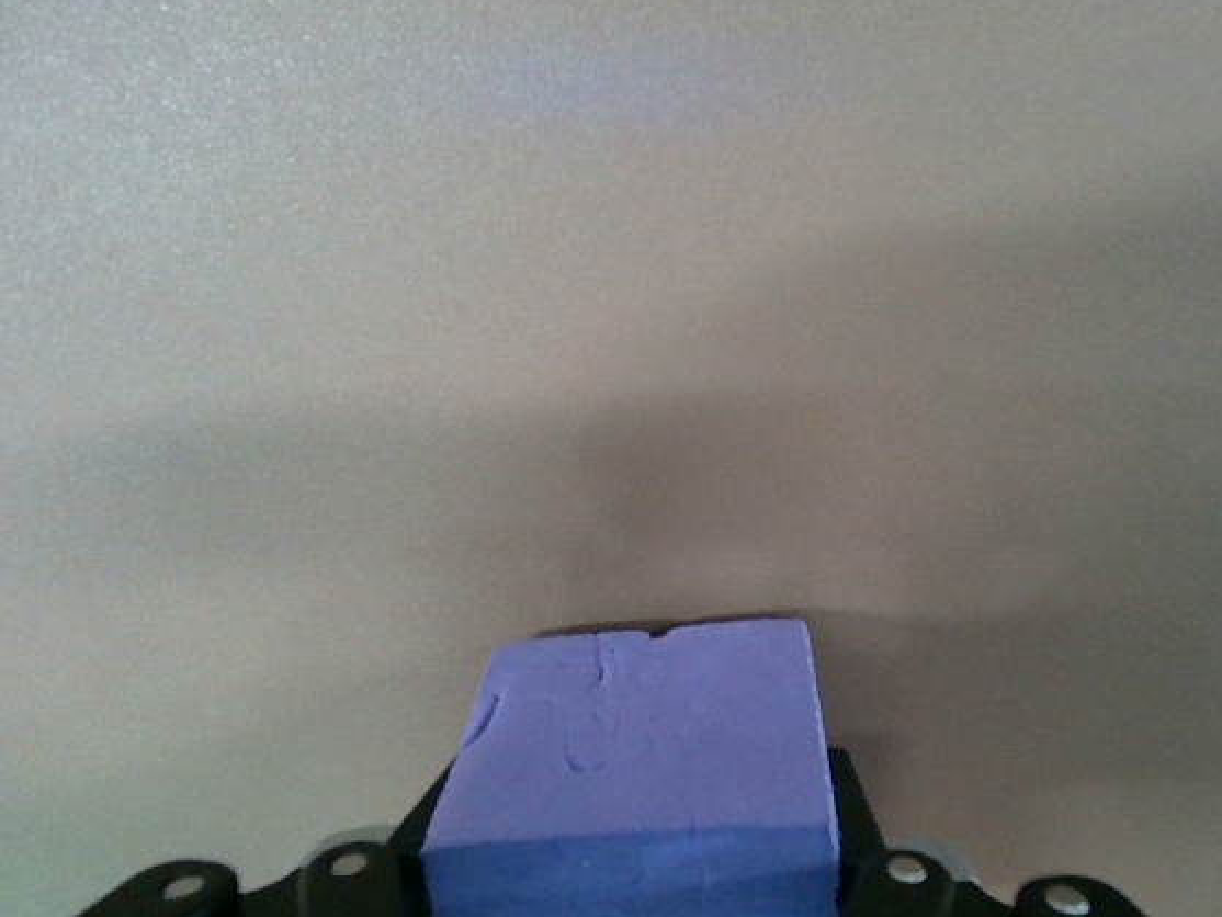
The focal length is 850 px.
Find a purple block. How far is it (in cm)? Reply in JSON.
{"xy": [630, 847], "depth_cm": 11.3}
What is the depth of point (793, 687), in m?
0.142
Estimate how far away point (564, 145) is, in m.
0.137
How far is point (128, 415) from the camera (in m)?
0.155
